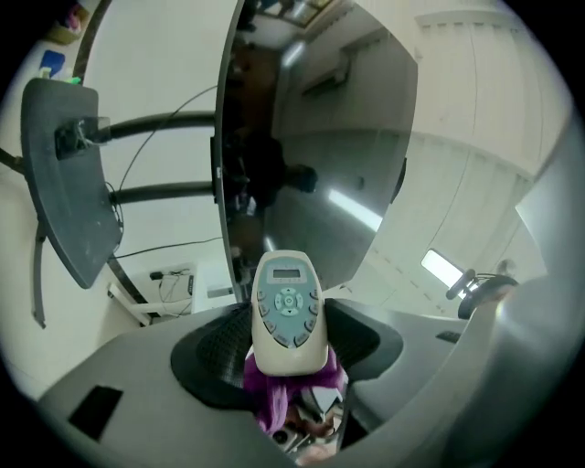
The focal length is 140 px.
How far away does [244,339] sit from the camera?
0.298ft

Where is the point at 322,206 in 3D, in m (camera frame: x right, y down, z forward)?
(0.095, -0.083, 0.425)

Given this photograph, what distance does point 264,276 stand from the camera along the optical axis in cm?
10.9

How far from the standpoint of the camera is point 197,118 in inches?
10.54

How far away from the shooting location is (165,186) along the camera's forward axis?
32.3cm

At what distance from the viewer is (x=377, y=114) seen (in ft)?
1.023

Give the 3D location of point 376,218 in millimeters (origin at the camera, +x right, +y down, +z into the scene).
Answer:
(406, -66, 606)

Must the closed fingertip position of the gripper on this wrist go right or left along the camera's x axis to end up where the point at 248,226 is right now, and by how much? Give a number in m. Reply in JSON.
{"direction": "left", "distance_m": 0.124}

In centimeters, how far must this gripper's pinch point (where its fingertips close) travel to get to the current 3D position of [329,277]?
65.5

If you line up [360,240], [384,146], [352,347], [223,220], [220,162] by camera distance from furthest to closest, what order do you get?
1. [360,240]
2. [384,146]
3. [223,220]
4. [220,162]
5. [352,347]

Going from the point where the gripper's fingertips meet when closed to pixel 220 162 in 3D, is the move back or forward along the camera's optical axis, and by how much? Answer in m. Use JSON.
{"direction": "forward", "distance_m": 0.137}

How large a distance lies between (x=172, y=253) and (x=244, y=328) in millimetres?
1037

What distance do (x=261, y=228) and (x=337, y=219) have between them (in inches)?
10.87

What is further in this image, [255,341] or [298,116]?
[298,116]

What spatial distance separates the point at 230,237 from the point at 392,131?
64.7 cm

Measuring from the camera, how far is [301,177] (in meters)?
0.344

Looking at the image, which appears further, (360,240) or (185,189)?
(360,240)

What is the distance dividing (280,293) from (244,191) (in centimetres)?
26.8

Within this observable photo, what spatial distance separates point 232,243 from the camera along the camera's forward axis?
0.360 meters

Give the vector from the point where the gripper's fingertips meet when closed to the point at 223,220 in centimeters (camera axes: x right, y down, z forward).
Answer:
(-17.5, -8.2, 20.7)

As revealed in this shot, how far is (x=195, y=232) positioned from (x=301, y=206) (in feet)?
2.470

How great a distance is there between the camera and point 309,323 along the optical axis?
3.67 inches

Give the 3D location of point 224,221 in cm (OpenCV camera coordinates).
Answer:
(-16.6, -2.7, 31.9)

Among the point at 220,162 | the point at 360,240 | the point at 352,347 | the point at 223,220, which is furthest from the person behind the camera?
the point at 360,240

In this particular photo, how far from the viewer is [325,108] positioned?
0.263 metres

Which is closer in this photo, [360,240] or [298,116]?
[298,116]

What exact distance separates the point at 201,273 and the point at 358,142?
121.4 cm
